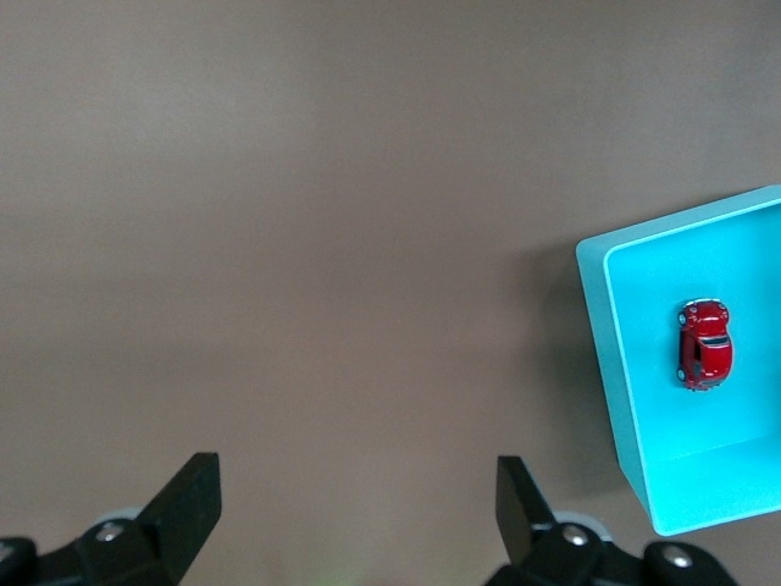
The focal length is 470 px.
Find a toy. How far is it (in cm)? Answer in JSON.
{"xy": [705, 344], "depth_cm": 51.0}
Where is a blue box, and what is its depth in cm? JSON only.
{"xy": [698, 452], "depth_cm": 57.9}
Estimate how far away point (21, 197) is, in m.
0.51
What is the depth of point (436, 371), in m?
0.56
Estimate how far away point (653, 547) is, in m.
0.10
